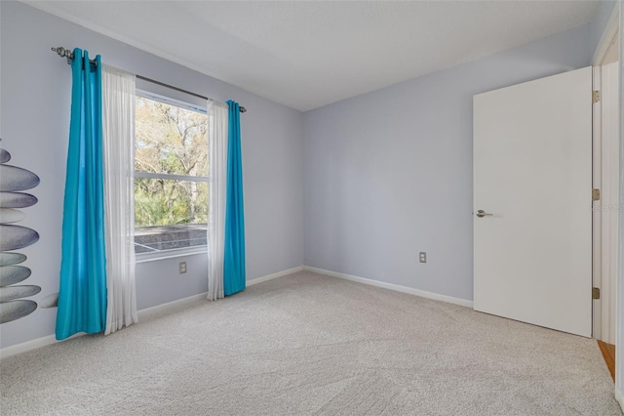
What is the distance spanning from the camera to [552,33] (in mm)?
2395

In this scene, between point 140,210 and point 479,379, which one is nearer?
point 479,379

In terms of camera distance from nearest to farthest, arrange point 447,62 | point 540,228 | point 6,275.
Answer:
point 6,275, point 540,228, point 447,62

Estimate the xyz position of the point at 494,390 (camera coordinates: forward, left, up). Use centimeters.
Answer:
(160, -104, -103)

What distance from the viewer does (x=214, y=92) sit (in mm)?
3248

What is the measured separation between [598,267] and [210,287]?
11.4 ft

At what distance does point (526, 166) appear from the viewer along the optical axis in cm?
244

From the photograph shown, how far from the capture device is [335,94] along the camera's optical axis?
372 centimetres

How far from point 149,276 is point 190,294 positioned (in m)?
0.50

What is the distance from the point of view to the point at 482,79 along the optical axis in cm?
278

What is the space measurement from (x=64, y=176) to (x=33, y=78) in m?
0.72

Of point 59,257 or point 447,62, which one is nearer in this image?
point 59,257

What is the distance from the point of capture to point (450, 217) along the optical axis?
301 cm

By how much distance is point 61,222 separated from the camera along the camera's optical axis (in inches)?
86.1

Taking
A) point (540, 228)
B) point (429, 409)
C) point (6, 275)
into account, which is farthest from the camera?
point (540, 228)

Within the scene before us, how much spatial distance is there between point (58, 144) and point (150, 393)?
76.6 inches

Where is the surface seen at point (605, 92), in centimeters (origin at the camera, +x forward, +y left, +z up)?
(211, -220, 87)

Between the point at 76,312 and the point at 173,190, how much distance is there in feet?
4.33

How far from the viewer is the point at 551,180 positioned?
2332 mm

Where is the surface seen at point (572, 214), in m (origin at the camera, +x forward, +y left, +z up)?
(2.24, -2.08, -0.05)

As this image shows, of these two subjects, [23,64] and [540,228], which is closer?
[23,64]

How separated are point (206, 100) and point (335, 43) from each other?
1.53 meters

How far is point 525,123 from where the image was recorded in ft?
8.03
